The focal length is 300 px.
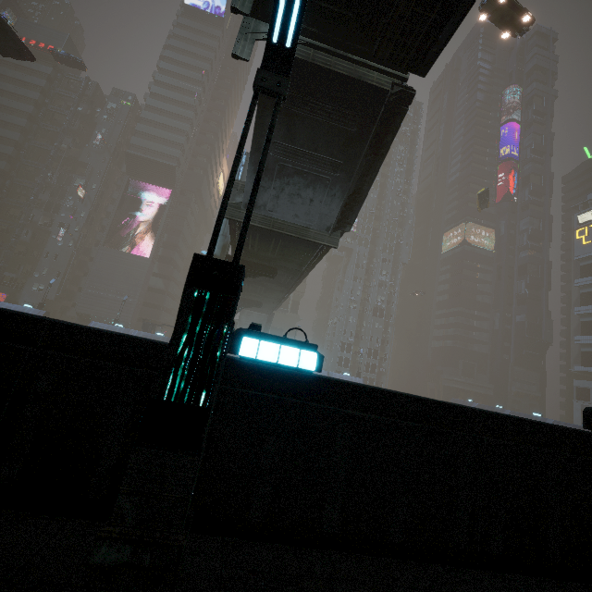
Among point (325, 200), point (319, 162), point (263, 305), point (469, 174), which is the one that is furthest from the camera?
point (469, 174)

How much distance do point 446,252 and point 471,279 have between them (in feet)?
37.5

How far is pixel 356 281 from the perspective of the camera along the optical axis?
6506 centimetres

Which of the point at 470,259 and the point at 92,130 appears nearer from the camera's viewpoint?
the point at 92,130

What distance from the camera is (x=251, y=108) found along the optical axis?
395cm

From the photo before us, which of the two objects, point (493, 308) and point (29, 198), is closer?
point (29, 198)

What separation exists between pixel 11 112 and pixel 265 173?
7168 centimetres

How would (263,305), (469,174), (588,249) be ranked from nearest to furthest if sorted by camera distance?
(263,305)
(588,249)
(469,174)

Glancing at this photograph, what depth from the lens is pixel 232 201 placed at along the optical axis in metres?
13.3

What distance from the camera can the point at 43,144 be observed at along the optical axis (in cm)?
5509

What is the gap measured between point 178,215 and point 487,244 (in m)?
73.3

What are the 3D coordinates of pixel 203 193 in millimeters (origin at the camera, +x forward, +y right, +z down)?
(64875, -20375, -22402)

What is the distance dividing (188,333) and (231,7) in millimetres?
8909

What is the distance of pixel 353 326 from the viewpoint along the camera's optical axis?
6291cm

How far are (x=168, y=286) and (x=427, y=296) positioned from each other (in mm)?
63665

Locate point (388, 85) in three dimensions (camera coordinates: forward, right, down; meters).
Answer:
(9.82, 3.05, -6.98)

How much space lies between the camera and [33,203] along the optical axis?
52969 mm

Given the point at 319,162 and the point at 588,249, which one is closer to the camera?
the point at 319,162

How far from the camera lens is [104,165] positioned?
58094 millimetres

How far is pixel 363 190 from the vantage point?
492 inches

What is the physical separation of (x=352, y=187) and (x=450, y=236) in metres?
78.8

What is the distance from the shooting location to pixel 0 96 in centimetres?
5391

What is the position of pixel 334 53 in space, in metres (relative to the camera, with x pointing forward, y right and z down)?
(9.52, 1.24, -7.81)
